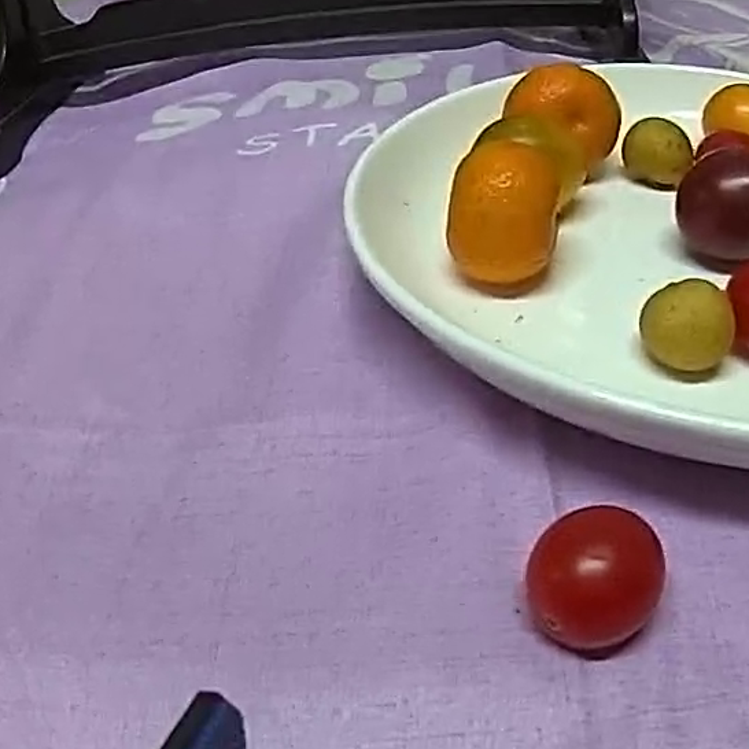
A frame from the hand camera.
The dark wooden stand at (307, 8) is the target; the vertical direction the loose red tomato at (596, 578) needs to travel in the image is up.
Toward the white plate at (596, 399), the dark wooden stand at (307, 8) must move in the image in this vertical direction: down.
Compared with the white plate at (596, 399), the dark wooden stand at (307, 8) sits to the left in the photo.
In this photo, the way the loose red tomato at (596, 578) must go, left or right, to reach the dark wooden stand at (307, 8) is left.
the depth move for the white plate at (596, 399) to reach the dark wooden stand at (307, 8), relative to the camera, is farther
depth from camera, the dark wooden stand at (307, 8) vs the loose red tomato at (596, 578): farther
